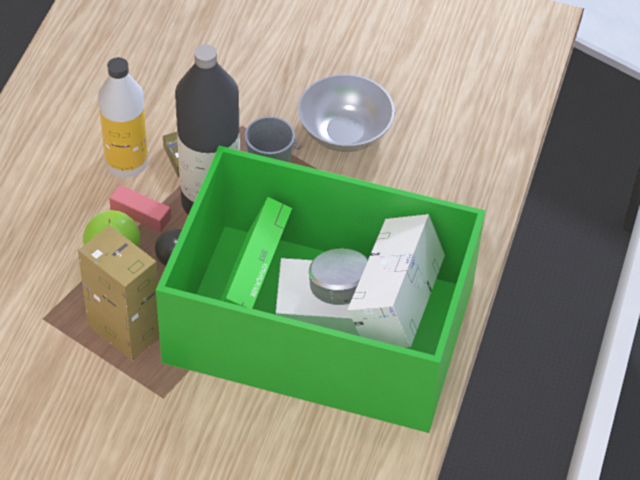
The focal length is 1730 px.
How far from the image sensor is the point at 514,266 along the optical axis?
11.697 ft

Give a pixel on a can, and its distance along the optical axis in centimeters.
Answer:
(336, 275), 231.4 centimeters

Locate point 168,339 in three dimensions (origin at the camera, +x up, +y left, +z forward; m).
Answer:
(-0.134, 0.204, 2.323)

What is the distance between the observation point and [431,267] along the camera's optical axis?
2.35 metres

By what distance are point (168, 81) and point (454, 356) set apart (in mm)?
663

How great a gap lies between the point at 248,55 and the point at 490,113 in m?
0.40

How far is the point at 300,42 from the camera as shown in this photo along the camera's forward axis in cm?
275.9

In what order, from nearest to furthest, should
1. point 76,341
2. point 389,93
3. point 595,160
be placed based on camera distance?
point 76,341
point 389,93
point 595,160

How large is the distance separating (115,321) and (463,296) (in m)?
0.47

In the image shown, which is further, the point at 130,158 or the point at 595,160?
the point at 595,160

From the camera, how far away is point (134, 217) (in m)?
2.52

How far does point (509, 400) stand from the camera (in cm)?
336.3

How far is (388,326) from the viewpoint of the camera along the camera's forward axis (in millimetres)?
2242

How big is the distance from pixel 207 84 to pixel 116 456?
0.51 metres

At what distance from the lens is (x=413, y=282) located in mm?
2284

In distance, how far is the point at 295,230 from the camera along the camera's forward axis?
2.48m

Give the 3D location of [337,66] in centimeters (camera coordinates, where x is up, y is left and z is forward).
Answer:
(27.4, -2.8, 272.9)

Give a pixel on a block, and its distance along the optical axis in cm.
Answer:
(140, 208), 250.2 cm

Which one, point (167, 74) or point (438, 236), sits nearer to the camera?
point (438, 236)
